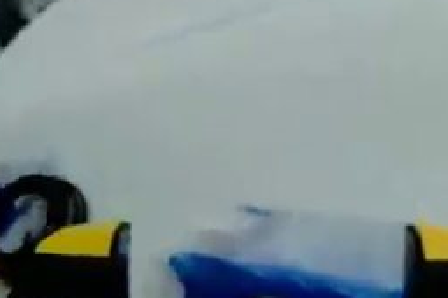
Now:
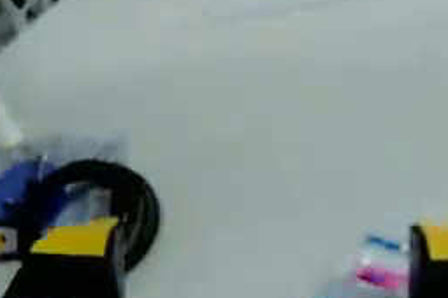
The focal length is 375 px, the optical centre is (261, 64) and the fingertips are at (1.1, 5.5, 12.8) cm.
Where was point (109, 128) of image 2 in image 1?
[49, 149]
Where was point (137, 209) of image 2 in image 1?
[67, 217]
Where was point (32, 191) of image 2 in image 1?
out of view
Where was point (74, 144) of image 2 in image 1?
[20, 165]
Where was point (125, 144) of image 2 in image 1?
[59, 160]
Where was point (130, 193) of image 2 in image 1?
[61, 202]
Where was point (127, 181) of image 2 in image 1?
[60, 190]
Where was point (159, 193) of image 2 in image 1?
[89, 201]
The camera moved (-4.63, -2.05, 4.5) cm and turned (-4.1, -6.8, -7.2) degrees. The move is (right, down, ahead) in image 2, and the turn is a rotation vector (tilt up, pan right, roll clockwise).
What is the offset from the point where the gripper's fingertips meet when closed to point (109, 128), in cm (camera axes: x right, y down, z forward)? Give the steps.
In image 1: (49, 149)
Lens distortion: too large to triangulate
Depth by eye ≈ 33.2 cm
Right of the camera ≈ -14.4 cm
Down from the camera ≈ 6.2 cm
From the fingertips = (right, down, depth) − fingertips = (-14.4, 6.2, 33.2) − (1.1, 5.5, 12.8) = (-15.5, 0.7, 20.4) cm
Is that point where the fingertips would close? no
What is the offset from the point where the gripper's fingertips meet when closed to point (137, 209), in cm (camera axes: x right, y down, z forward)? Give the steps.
In image 1: (67, 217)
Lens distortion: too large to triangulate
Depth by eye ≈ 21.7 cm
Right of the camera ≈ -7.9 cm
Down from the camera ≈ 9.3 cm
From the fingertips = (right, down, depth) − fingertips = (-7.9, 9.3, 21.7) − (1.1, 5.5, 12.8) = (-9.0, 3.8, 8.9) cm
Is that point where the fingertips would close? no
